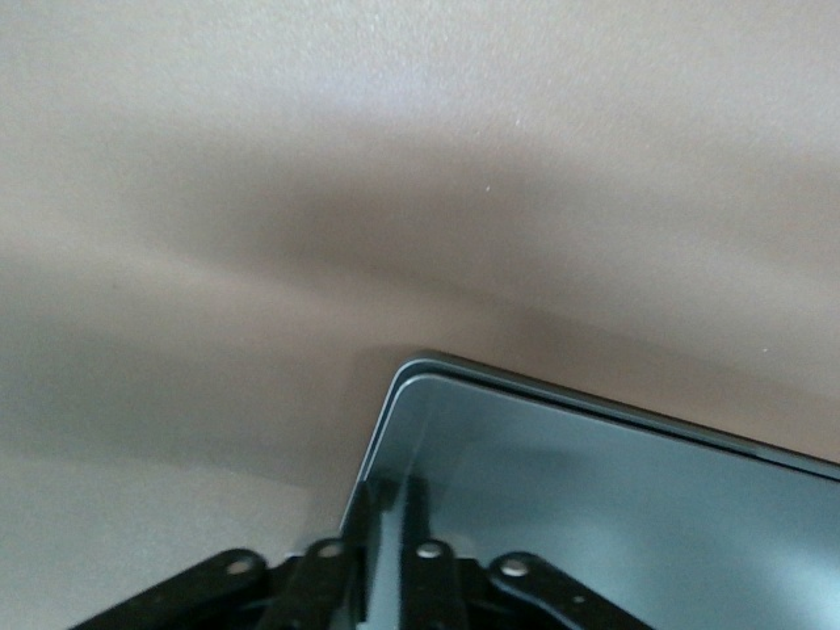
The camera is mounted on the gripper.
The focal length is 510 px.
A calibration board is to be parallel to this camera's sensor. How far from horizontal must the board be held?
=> 23°
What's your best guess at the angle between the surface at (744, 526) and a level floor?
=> 1°
